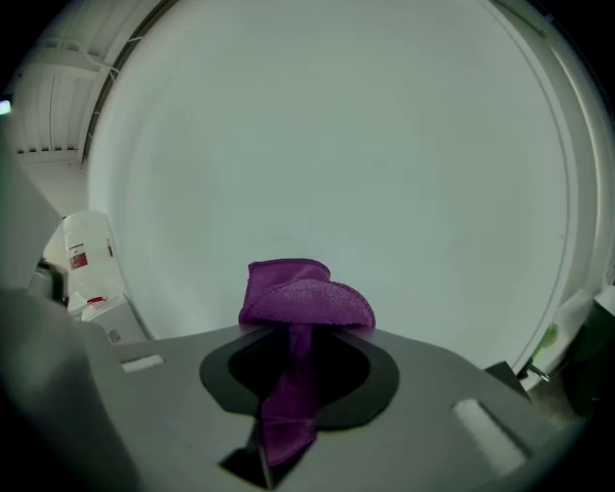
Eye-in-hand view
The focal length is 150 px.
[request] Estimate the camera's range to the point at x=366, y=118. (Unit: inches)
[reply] around 5.0 inches
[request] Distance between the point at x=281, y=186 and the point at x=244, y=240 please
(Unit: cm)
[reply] around 8.3 centimetres
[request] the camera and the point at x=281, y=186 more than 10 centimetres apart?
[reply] yes
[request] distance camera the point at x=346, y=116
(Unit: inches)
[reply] around 5.1 inches
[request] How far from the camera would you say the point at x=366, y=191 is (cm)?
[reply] around 14.3 centimetres
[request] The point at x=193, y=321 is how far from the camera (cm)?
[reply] around 23.0 centimetres
